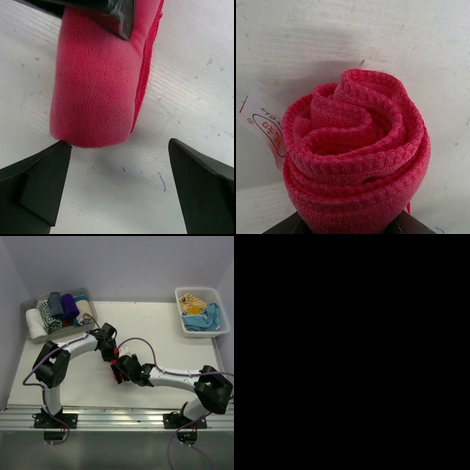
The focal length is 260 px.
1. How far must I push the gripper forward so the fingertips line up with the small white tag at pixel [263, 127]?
Looks like 1.6 centimeters.
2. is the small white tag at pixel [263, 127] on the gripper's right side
No
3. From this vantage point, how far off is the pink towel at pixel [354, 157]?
That's 8.6 centimeters.
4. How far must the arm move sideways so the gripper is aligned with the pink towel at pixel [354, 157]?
Should be 0.3 centimeters to the right.
